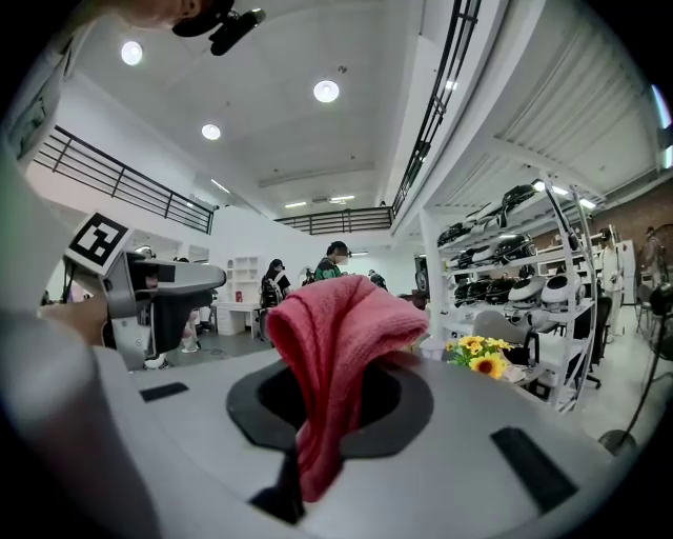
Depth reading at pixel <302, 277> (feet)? approx. 11.9 feet
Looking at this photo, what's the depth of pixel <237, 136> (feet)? approx. 12.7 feet
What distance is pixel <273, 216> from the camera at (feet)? approx. 28.4 feet
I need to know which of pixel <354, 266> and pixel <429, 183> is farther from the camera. pixel <354, 266>
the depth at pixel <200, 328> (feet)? approx. 9.4 feet
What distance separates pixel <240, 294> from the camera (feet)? approx. 11.6 feet
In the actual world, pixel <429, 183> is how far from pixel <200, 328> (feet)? approx. 18.0 feet
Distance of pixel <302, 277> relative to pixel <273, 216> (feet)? approx. 21.5 feet
